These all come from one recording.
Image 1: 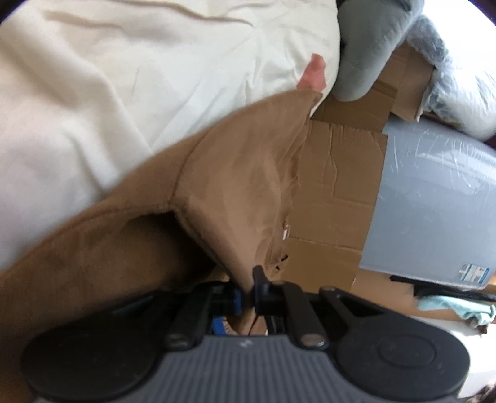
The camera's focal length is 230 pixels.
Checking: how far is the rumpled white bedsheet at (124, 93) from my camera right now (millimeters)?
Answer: 64 mm
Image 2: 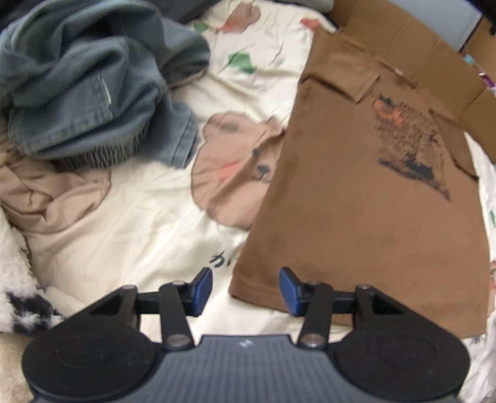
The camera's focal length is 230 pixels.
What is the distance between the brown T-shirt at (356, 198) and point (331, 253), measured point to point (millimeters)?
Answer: 84 mm
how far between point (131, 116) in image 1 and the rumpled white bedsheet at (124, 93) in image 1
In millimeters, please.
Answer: 10 mm
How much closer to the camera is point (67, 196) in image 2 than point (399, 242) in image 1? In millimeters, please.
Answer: 284 mm
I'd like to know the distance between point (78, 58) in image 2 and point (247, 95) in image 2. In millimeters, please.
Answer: 238 mm
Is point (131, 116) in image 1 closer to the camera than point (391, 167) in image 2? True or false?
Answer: True
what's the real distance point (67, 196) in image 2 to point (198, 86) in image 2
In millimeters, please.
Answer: 241 mm
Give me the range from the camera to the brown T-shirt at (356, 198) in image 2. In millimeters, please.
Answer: 267 mm
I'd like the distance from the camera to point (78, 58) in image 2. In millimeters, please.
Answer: 138 mm
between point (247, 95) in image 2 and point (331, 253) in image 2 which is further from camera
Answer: Point (247, 95) in image 2
